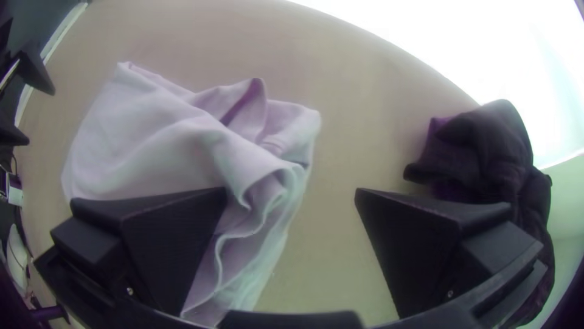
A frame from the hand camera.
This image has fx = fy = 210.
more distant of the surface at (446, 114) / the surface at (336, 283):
the surface at (446, 114)
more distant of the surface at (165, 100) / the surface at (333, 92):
the surface at (333, 92)
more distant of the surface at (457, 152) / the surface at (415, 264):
the surface at (457, 152)
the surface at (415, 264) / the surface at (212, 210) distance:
8.5 cm
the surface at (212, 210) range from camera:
8.6 cm
